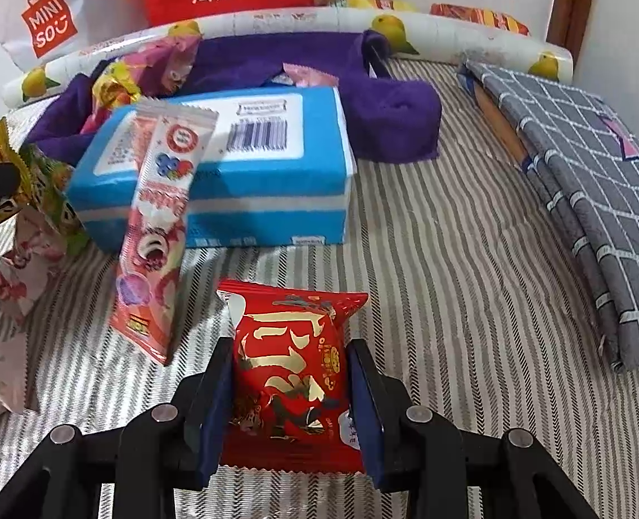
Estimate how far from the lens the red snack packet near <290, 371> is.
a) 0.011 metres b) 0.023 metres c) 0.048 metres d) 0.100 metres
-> d)
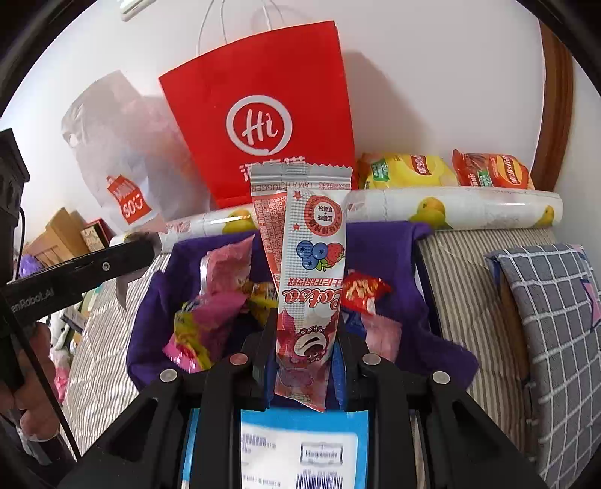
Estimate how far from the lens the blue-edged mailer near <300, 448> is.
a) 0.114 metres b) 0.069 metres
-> a)
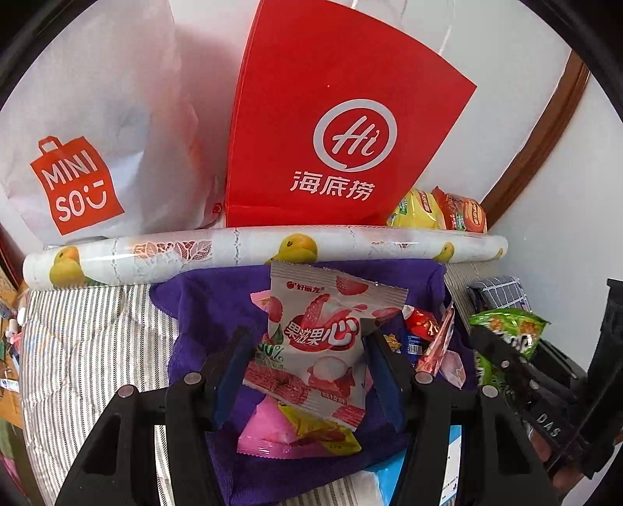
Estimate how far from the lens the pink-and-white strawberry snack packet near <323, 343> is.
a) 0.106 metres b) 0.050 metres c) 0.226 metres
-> a)
